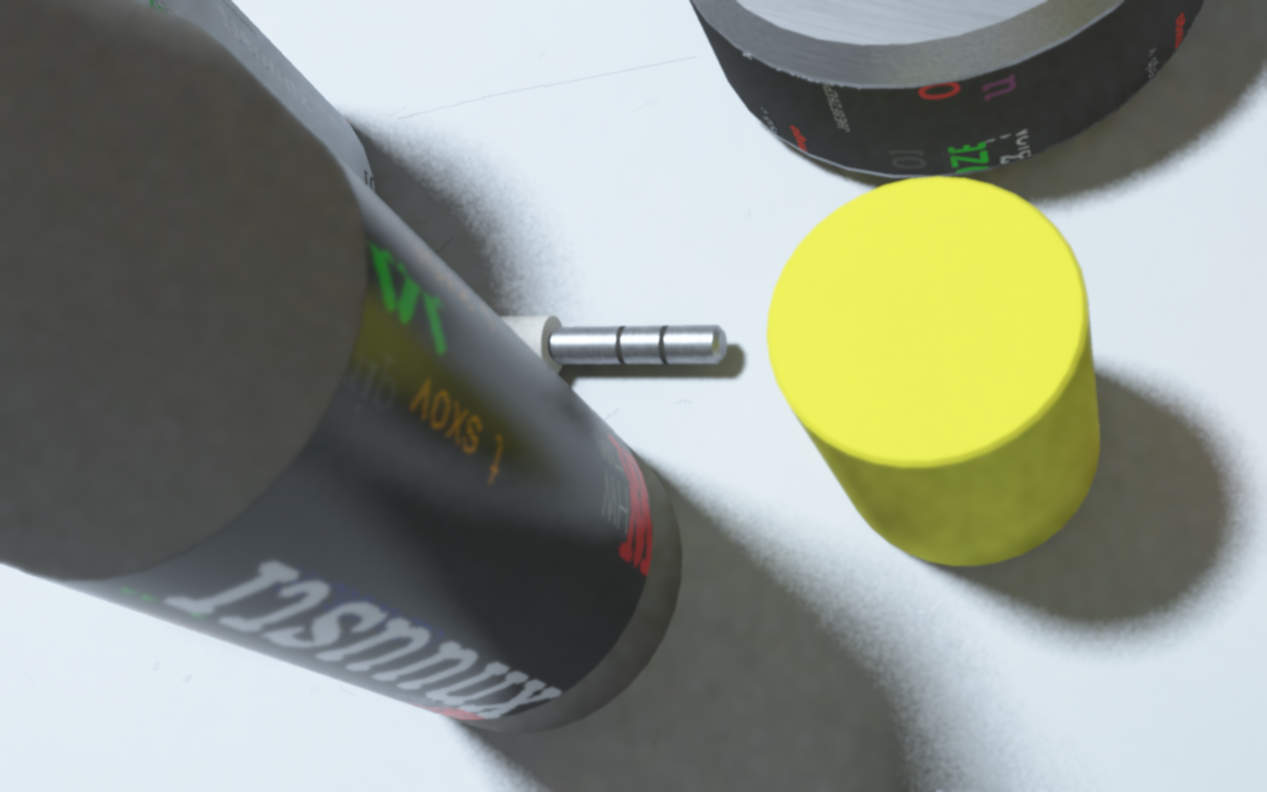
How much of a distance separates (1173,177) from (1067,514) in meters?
0.057

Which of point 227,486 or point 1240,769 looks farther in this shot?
point 1240,769

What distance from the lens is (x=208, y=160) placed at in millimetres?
108

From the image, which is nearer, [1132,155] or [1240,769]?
[1240,769]

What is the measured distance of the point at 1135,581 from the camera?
7.44 inches

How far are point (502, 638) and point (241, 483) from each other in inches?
2.33

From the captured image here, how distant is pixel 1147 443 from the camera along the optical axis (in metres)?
0.195

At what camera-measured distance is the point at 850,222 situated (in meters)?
0.171

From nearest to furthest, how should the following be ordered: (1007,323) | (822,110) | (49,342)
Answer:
1. (49,342)
2. (1007,323)
3. (822,110)

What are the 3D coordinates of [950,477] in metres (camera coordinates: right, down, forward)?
(0.038, 0.010, 0.161)

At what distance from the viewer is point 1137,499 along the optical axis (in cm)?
19.3

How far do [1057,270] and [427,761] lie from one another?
123mm

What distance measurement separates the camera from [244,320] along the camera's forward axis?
0.362ft

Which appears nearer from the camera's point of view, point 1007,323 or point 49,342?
point 49,342

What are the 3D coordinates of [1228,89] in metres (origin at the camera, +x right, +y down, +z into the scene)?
(0.093, -0.048, 0.211)

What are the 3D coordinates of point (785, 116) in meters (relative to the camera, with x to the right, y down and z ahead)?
(0.025, -0.045, 0.219)

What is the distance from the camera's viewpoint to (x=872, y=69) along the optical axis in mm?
195

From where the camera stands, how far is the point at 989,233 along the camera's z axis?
0.164 meters

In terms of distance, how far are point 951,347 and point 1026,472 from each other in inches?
0.77

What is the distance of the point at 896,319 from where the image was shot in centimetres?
16.4

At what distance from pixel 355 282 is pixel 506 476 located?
1.46 inches

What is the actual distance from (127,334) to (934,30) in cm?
12.9

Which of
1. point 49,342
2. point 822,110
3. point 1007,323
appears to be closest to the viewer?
point 49,342
